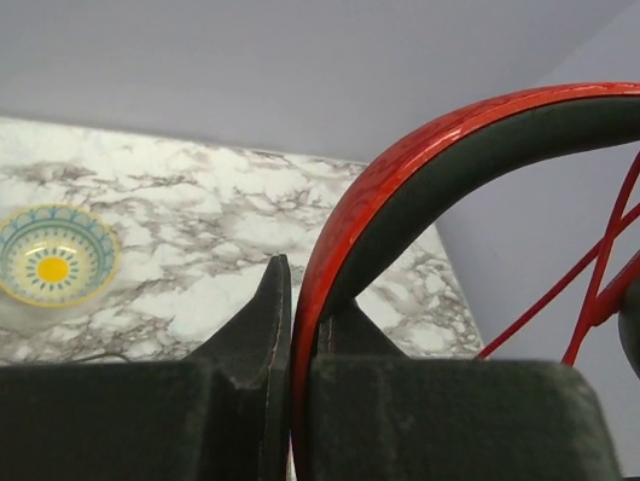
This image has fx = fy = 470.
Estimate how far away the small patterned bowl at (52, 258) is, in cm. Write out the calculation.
Physical size ≈ 11.6 cm
Opposite edges: (53, 204), (53, 307)
Size in the image = 307 - 204 = 103 px
Depth = focal length · physical size / size in the image = 470 · 11.6 / 103 = 52.9 cm
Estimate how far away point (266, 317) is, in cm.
9.9
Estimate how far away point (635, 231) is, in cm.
77.1
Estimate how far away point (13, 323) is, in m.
0.50
